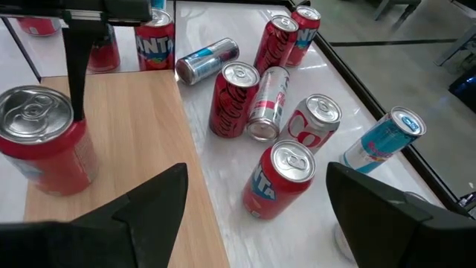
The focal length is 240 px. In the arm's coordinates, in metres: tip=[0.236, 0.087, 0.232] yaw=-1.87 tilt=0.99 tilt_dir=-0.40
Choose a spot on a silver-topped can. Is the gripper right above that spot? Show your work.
Silver-topped can: pixel (313, 123)
Going straight down, the gripper lands at: (220, 252)
Gap right in the picture ≈ 0.114 m
Gap up in the picture ≈ 0.153 m
Picture right, in the arm's axes = (cos(yaw), sin(yaw)) = (cos(-1.87), sin(-1.87)) = (-0.295, -0.956)
Picture up, in the arm's axes = (-sin(yaw), cos(yaw)) = (0.956, -0.295)
Move = gap right × picture right + gap up × picture up = 0.114 × (-0.295, -0.956) + 0.153 × (0.956, -0.295) = (0.113, -0.154) m
Target = tip + move = (0.236, 0.087) + (0.113, -0.154) = (0.349, -0.067) m
Distance to move = √(0.113² + (-0.154)²) = 0.191 m
Lined up (within 0.02 m)? 0.191 ≥ 0.02, so no
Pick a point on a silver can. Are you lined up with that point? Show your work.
Silver can: pixel (202, 63)
Going straight down, the gripper lands at: (220, 252)
Gap right in the picture ≈ -0.046 m
Gap up in the picture ≈ 0.326 m
Picture right, in the arm's axes = (cos(yaw), sin(yaw)) = (cos(-1.87), sin(-1.87)) = (-0.295, -0.956)
Picture up, in the arm's axes = (-sin(yaw), cos(yaw)) = (0.956, -0.295)
Move = gap right × picture right + gap up × picture up = -0.046 × (-0.295, -0.956) + 0.326 × (0.956, -0.295) = (0.325, -0.052) m
Target = tip + move = (0.236, 0.087) + (0.325, -0.052) = (0.561, 0.035) m
Distance to move = √(0.325² + (-0.052)²) = 0.329 m
Lined up (within 0.02 m)? 0.329 ≥ 0.02, so no
